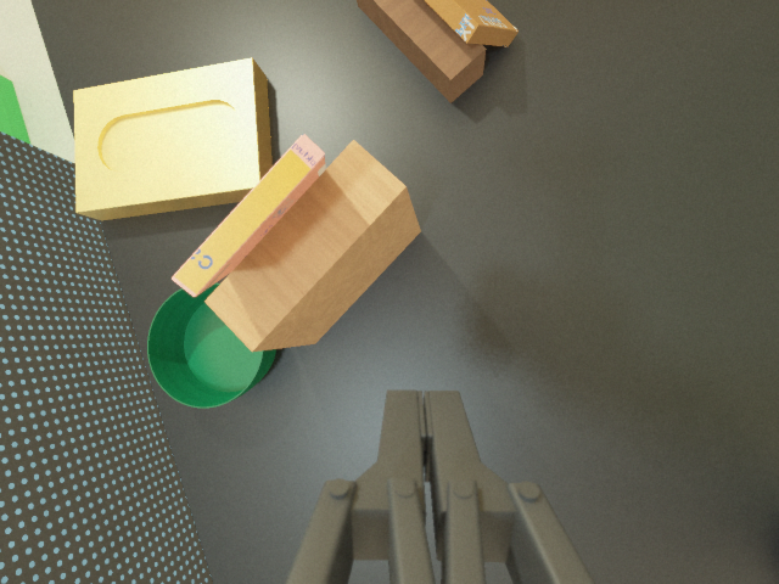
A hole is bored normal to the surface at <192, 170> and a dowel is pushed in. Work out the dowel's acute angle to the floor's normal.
0°
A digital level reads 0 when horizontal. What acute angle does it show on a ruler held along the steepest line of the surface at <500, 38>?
90°
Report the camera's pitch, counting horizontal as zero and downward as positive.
81°
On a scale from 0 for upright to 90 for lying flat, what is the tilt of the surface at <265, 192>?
67°
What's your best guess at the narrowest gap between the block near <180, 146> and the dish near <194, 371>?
0.078 meters
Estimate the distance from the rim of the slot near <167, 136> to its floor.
0.004 meters
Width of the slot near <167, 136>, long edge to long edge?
0.054 meters
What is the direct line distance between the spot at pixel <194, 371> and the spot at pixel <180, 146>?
0.202 meters
